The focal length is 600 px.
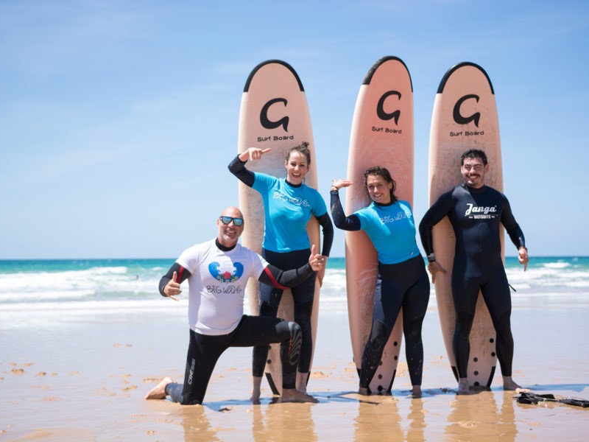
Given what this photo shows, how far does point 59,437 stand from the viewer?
332cm

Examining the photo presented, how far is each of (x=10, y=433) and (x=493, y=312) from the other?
11.0ft

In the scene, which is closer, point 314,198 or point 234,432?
point 234,432

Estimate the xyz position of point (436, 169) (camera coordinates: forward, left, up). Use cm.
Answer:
(510, -121, 44)

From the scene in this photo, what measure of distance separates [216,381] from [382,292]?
1.68 m

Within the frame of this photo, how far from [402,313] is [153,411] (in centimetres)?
201

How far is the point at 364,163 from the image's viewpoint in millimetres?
4969

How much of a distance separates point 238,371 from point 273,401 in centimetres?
131

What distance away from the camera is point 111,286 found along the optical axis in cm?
1892

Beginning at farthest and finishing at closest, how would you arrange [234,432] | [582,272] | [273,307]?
[582,272]
[273,307]
[234,432]

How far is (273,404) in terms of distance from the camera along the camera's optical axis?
4123mm

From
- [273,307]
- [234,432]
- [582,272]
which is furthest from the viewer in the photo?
[582,272]

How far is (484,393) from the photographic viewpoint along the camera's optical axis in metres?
4.42

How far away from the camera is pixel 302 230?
4320 mm

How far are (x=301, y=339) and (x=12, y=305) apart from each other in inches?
432

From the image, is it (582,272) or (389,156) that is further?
(582,272)

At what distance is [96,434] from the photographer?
339 centimetres

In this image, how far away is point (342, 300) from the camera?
14.1 metres

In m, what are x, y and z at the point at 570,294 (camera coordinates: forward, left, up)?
(15.20, -7.03, -1.86)

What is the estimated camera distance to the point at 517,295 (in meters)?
15.0

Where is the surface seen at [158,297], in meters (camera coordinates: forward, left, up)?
(15.63, 3.52, -1.97)

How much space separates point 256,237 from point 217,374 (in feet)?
4.47

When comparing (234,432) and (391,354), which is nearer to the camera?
(234,432)
